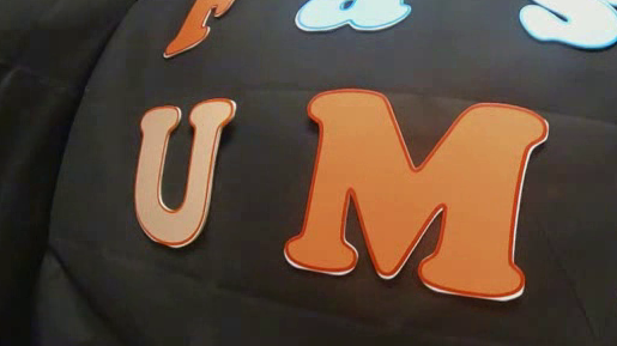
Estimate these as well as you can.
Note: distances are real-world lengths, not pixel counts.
The distance of the spot at pixel (143, 341) from the spot at pixel (156, 315) is about 0.097 m.
The distance of the spot at pixel (556, 236) from the spot at pixel (206, 230) is about 0.550 m.
The distance of the spot at pixel (235, 332) from the spot at pixel (216, 255) is about 0.151 m.
The depth of the spot at pixel (556, 236) is 0.410 m.
Along the camera's viewing axis, the spot at pixel (246, 18) is 0.742 m out.
Out of the spot at pixel (235, 332) and the spot at pixel (143, 341), the one further from the camera is the spot at pixel (143, 341).
